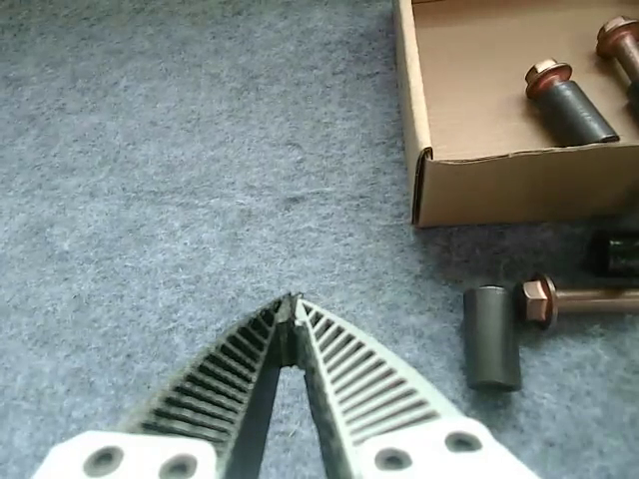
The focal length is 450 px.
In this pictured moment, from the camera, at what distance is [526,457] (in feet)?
0.49

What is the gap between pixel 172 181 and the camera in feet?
0.77

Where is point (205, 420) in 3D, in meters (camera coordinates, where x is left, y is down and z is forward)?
(0.022, 0.034, 0.085)

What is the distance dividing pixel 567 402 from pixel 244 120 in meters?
0.20

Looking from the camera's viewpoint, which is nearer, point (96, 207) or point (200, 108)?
point (96, 207)

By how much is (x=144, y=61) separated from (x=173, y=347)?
0.624ft

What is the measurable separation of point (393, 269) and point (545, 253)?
61 mm

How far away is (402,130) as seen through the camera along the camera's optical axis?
22.5 centimetres

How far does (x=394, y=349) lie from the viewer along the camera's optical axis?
17.4 cm

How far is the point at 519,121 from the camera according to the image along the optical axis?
0.699 ft

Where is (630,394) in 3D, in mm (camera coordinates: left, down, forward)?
(-106, 53, 154)

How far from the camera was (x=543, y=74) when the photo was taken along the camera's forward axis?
20.2 centimetres

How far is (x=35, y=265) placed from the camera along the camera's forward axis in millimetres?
221

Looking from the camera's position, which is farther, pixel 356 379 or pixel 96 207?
pixel 96 207

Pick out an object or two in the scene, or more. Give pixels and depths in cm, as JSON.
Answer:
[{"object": "box", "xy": [499, 185], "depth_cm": 16.5}, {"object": "loose sleeve", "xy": [491, 337], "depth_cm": 15.6}]

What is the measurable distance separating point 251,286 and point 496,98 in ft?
0.49

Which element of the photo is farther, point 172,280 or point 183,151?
point 183,151

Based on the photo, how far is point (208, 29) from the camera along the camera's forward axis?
0.29 m
